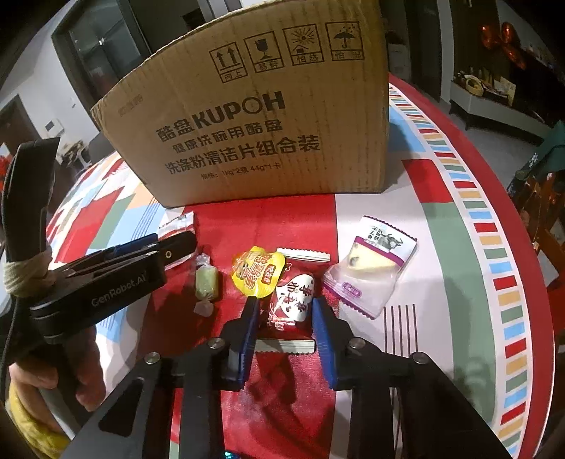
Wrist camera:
1. Say whether pixel (304, 218) is located less than 20 cm from the camera that shot this. (Y/N)
Y
2. Please report the distance between the lens and the red packet at pixel (291, 300). Measure in cm. A rough figure will do.
12 cm
3. As seen in the photo, which lies farther from the camera: pixel (200, 69) or pixel (429, 231)?
Pixel (429, 231)
4. Check whether the distance from the camera to pixel (381, 72) is below 4 cm. (Y/N)
N
5. which is nearer, pixel (125, 246) or pixel (138, 134)
Pixel (138, 134)
6. Give me the depth of pixel (366, 264). Measure in cm. A rough figure will do.
13 cm
